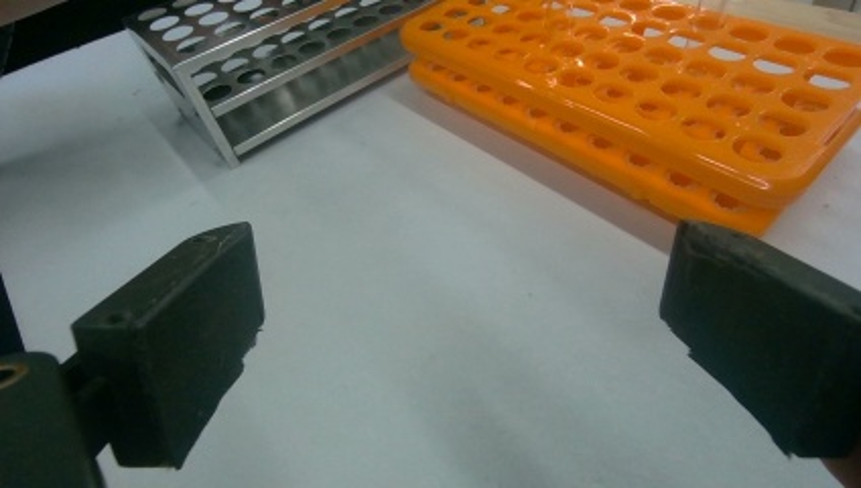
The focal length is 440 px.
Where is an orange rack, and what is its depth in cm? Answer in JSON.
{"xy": [697, 106], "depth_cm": 20.1}
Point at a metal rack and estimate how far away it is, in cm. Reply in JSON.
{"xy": [258, 59], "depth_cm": 29.2}
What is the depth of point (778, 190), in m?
0.169
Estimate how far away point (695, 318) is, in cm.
8.2
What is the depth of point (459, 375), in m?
0.183
